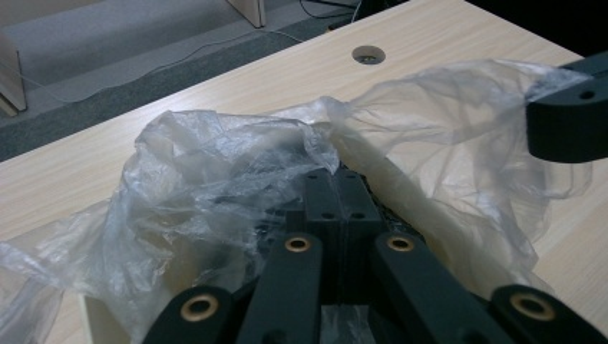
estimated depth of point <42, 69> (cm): 152.8
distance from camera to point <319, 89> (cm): 42.1
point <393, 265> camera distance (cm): 6.2
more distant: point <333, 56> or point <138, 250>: point <333, 56>
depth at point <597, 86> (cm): 7.6
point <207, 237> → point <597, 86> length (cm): 11.7
